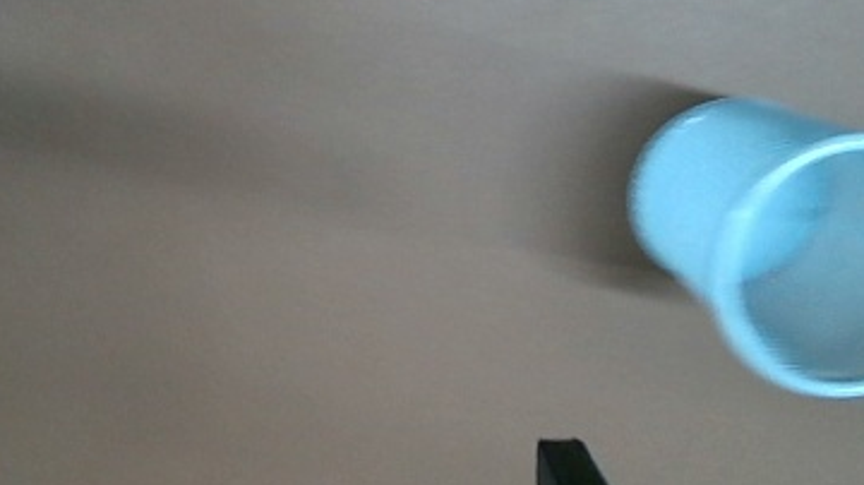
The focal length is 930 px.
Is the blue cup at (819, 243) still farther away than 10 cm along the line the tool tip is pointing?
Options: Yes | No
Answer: Yes
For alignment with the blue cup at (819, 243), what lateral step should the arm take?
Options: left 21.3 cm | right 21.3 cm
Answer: right 21.3 cm
